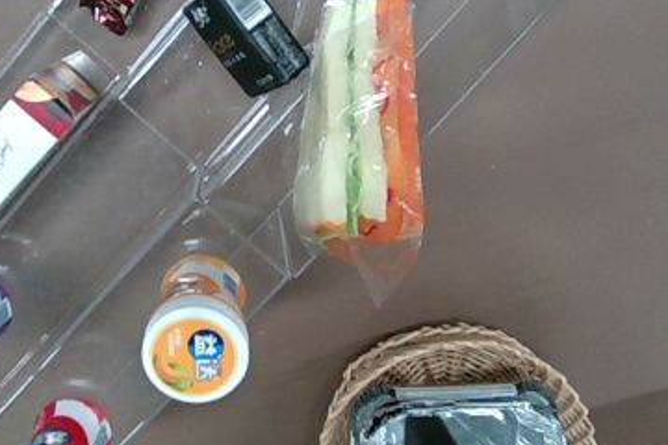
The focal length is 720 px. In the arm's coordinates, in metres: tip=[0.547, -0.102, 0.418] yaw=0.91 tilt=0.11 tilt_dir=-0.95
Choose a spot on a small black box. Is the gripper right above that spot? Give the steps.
Small black box: pixel (232, 17)
Going straight down, the gripper lands at: (253, 121)
Gap right in the image ≈ -0.005 m
Gap up in the image ≈ 0.082 m
Image right, in the arm's axes = (cos(yaw), sin(yaw)) = (cos(0.91), sin(0.91)) = (0.614, 0.790)
Image up, in the arm's axes = (-sin(yaw), cos(yaw)) = (-0.790, 0.614)
Move = gap right · image right + gap up · image up = -0.005 · (0.614, 0.790) + 0.082 · (-0.790, 0.614) = (-0.068, 0.046) m
Target = tip + move = (0.547, -0.102) + (-0.068, 0.046) = (0.479, -0.056) m
Distance to move = √((-0.068)² + 0.046²) = 0.082 m
Lined up (within 0.02 m)? 0.082 ≥ 0.02, so no
